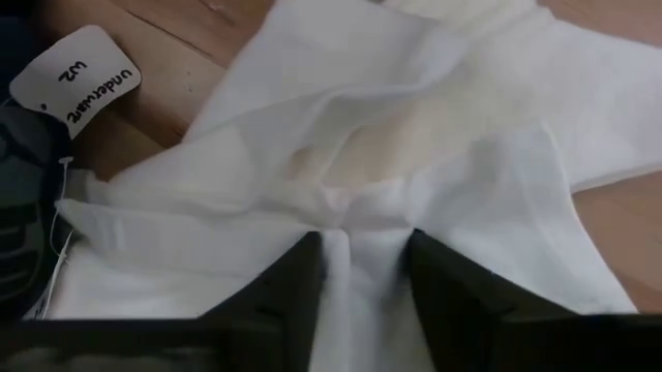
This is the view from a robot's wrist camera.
The paper tag at x=84, y=72 width, in cm?

4.4 cm

